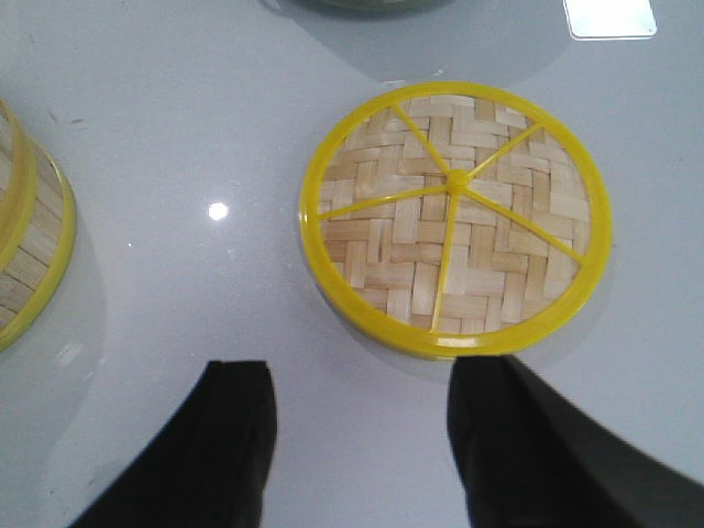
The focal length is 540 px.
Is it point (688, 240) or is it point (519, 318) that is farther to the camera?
point (688, 240)

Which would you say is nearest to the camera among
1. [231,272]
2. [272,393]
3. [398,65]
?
[272,393]

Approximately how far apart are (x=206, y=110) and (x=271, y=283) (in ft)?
0.544

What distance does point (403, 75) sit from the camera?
0.465 meters

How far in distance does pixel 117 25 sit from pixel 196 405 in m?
0.496

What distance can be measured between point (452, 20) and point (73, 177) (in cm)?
34.9

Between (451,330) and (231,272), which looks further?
(231,272)

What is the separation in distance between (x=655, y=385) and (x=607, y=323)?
0.047 meters

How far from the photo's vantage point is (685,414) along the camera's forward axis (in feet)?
1.140

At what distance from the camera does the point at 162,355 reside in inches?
14.50

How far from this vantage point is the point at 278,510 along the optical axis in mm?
329

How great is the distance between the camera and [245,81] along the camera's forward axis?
46.4cm

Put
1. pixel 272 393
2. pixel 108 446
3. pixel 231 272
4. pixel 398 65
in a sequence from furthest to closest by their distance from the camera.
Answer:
pixel 398 65 → pixel 231 272 → pixel 108 446 → pixel 272 393

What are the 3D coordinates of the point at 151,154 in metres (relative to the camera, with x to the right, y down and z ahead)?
(-0.157, -0.077, 0.435)

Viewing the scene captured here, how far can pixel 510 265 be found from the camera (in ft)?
1.176

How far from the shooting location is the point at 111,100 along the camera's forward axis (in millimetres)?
458

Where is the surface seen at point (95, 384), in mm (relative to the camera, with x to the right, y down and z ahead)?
(-167, 88, 361)

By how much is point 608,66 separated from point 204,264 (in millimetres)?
373

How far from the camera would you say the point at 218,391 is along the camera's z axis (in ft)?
0.312

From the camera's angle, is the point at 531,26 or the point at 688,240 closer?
the point at 688,240

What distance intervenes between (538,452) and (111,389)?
0.339 meters

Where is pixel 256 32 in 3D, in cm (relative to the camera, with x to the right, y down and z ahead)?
(-8.2, -19.6, 48.7)

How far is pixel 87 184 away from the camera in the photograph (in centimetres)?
42.5
